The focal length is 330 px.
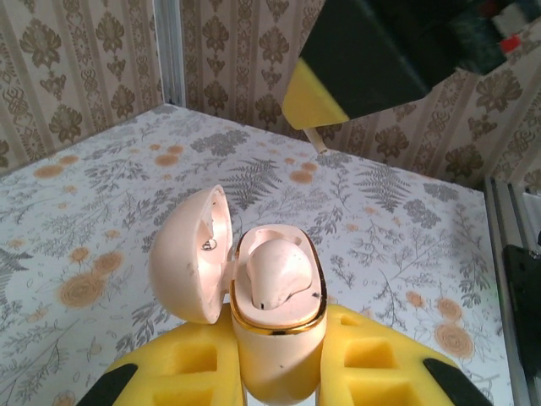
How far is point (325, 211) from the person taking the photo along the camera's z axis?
50.5 centimetres

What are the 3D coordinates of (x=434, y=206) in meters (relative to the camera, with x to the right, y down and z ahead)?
(0.266, 0.005, 0.540)

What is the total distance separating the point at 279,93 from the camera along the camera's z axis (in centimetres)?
72.8

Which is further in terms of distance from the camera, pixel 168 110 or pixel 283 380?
pixel 168 110

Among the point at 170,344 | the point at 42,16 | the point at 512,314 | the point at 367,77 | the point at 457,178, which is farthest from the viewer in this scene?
the point at 457,178

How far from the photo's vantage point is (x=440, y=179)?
2.216ft

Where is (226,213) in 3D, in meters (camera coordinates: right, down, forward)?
(-0.015, 0.003, 0.107)

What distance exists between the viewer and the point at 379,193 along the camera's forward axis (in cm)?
55.8

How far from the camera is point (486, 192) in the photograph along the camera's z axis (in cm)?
59.3

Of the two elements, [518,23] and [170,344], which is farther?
[518,23]

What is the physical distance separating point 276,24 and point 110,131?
0.394 meters

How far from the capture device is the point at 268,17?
65.3 centimetres

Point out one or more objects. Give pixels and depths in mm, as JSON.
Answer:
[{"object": "charging case", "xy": [275, 338], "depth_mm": 65}]

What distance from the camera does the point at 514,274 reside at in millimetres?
418

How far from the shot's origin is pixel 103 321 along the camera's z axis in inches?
12.85

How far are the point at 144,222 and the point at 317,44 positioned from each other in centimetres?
37.9

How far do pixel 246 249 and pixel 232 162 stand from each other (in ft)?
1.700

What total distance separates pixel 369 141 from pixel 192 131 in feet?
1.225
